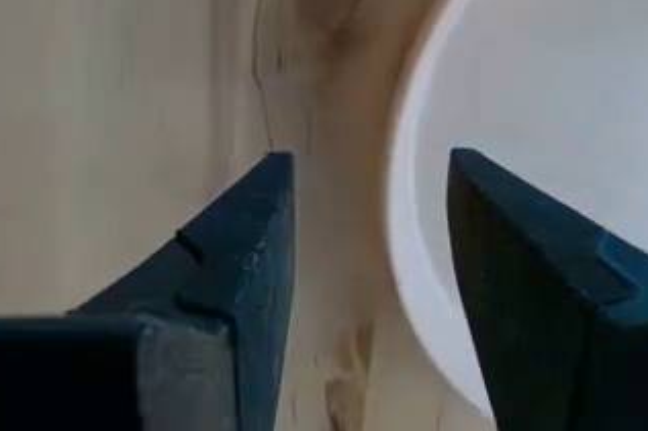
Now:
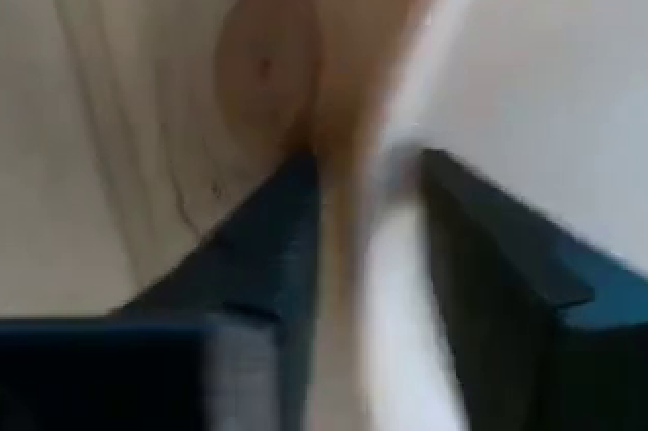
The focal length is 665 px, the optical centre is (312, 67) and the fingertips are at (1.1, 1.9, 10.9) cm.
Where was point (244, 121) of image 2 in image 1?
[307, 18]
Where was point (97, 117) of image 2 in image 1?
out of view
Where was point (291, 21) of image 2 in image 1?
out of view
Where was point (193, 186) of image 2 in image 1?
[265, 56]
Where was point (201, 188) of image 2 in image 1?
[270, 58]
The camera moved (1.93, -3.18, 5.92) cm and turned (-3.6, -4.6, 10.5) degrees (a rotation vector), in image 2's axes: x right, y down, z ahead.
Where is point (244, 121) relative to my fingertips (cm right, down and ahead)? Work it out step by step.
Same point in image 1: (307, 18)
Lens distortion: small
Without the rotation = (307, 18) rotated by (3.6, 4.6, -10.5) degrees = (348, -27)
Disparity in y = -27 - 121 = -148 px
Pixels from centre = -27 - 67 = -94 px
Depth = (focal length · move down - pixels from centre · move ahead) / disparity = (665 · (-3.18) - (-94) · 5.92) / (-148) = (-2114.7 - (-556.48)) / (-148) = -1558.22 / (-148) = 10.5 cm
Right of the camera = (x - centre x) · depth / focal length = (244 - 312) · 10.5 / 665 = -1.1 cm
Down from the camera = (y - centre y) · depth / focal length = (121 - 67) · 10.5 / 665 = 0.9 cm
Offset = (right, down, depth) - fingertips = (-1.1, 0.9, 10.5) - (1.1, 1.9, 10.9) = (-2.2, -1.0, -0.4) cm
Is that point where the fingertips would close? maybe
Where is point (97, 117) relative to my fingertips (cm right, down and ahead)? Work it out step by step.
Same point in image 1: out of view, so can't triangulate
Depth by eye ≈ 10.1 cm
Right of the camera = (x - centre x) · depth / focal length = (97 - 312) · 10.1 / 665 = -3.3 cm
Down from the camera = (y - centre y) · depth / focal length = (117 - 67) · 10.1 / 665 = 0.8 cm
Offset = (right, down, depth) - fingertips = (-3.3, 0.8, 10.1) - (1.1, 1.9, 10.9) = (-4.4, -1.1, -0.8) cm
Is that point where the fingertips would close? maybe
